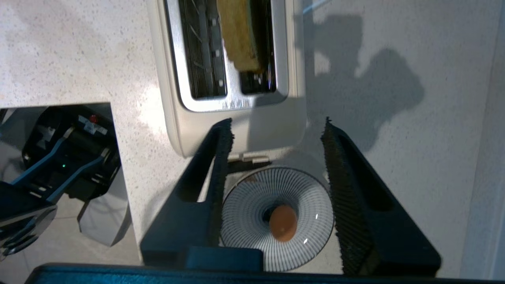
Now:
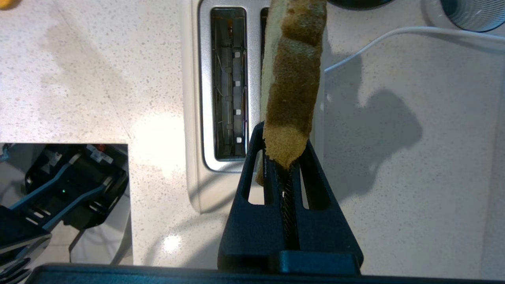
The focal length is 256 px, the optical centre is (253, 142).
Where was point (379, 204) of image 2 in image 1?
[371, 147]
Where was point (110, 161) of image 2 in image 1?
[104, 132]
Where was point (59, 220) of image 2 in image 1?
[62, 192]
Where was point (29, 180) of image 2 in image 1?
[26, 157]
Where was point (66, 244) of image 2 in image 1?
[74, 216]
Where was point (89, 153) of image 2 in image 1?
[82, 126]
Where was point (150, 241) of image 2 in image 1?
[145, 198]
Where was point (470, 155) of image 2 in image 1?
[465, 91]
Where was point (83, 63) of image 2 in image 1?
[49, 17]
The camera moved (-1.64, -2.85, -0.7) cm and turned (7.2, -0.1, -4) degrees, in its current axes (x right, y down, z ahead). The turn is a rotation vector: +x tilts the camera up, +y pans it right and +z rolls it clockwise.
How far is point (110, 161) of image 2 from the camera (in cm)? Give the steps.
Same point in image 1: (104, 132)
Lens distortion: small
With the camera's turn undone = (104, 132) rotated by (-7.2, 0.1, 4) degrees = (104, 154)
Parallax in y = 154 - 161 = -7 px, too small to triangulate
Depth by eye ~ 95.1 cm
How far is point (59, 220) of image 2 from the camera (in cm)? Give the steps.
Same point in image 1: (62, 192)
Lens distortion: small
With the camera's turn undone = (62, 192) rotated by (-7.2, 0.1, 4) degrees = (53, 212)
Parallax in y = 212 - 220 = -8 px, too small to triangulate
Depth by eye ~ 85.2 cm
